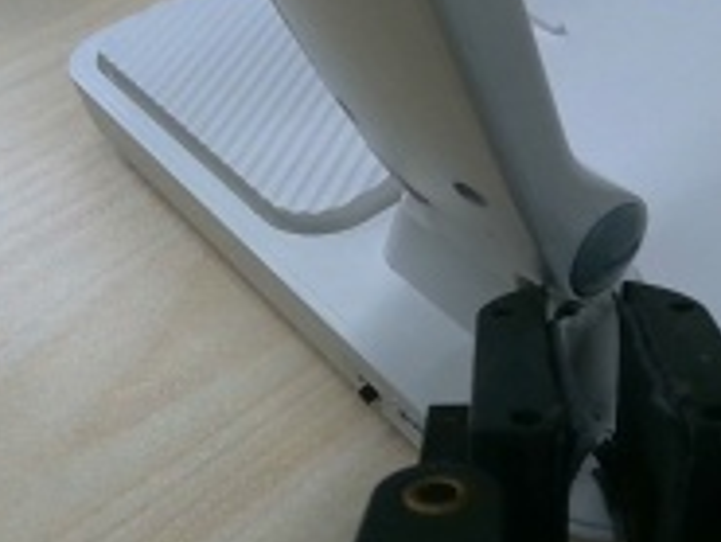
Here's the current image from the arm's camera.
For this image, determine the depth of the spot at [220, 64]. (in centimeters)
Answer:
Around 18.1 centimeters.
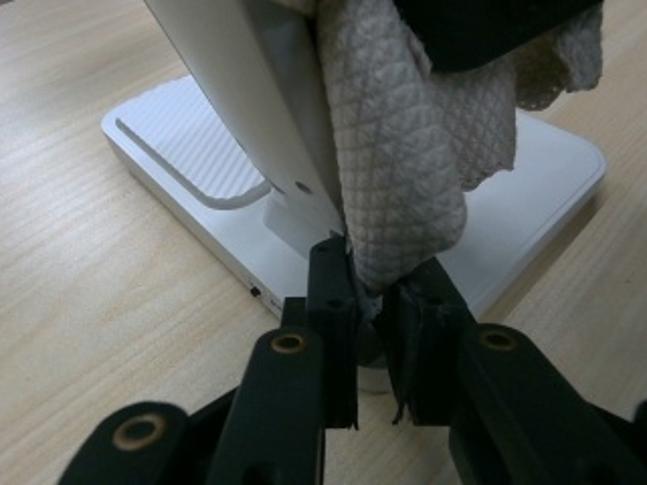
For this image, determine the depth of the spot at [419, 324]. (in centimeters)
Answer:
Around 7.1 centimeters.
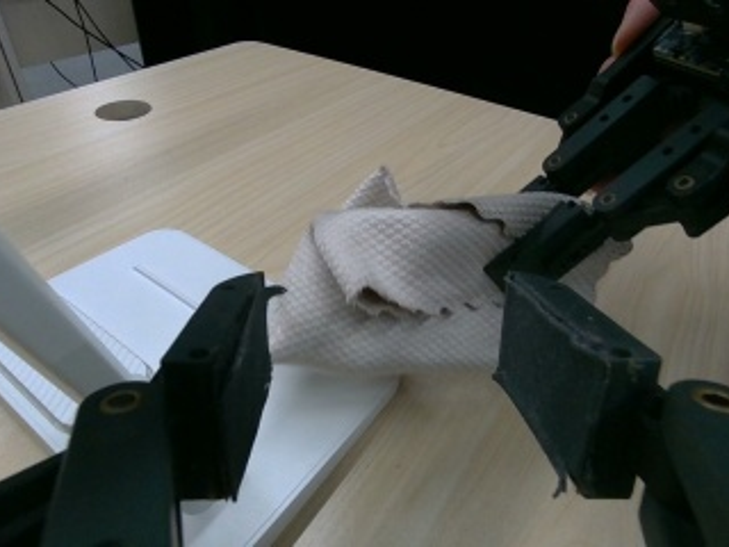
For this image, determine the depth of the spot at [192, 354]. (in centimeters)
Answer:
Around 7.2 centimeters.
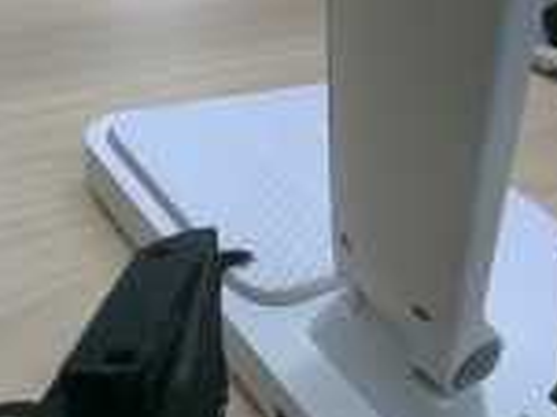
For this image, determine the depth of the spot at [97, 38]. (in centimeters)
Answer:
Around 33.6 centimeters.
